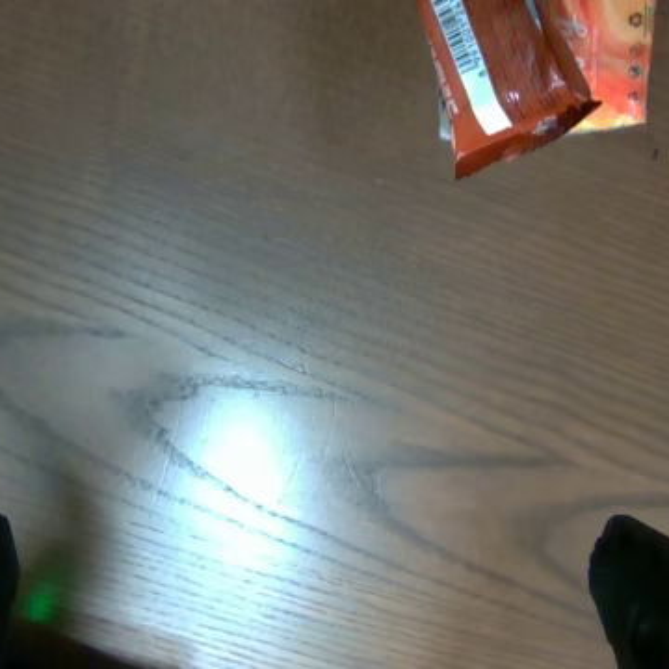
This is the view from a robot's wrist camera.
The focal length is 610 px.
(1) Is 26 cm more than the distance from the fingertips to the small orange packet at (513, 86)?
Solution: yes
